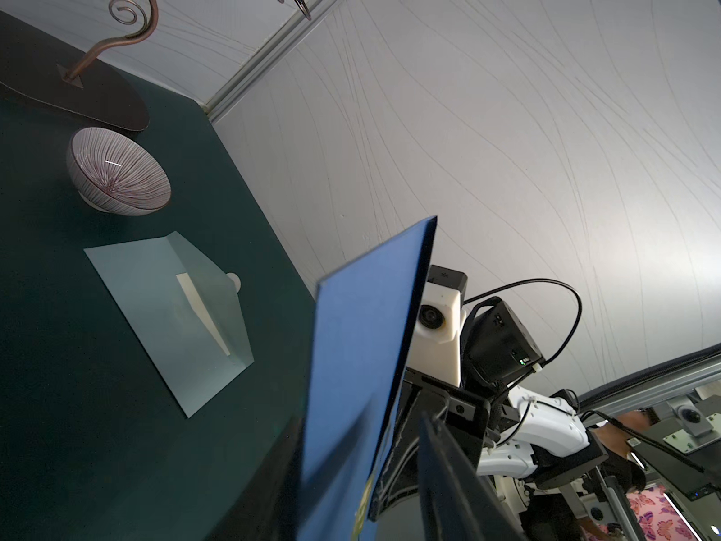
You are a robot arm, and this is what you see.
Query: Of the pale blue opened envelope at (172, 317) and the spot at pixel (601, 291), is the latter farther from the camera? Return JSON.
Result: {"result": true}
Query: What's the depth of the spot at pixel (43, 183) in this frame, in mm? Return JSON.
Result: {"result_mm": 346}
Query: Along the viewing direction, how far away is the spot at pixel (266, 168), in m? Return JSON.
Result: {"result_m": 0.754}
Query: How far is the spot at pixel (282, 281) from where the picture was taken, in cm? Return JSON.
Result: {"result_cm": 65.5}
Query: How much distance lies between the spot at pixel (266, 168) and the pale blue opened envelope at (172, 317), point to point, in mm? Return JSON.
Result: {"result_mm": 461}
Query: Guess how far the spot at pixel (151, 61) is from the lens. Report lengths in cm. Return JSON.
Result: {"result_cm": 57.5}
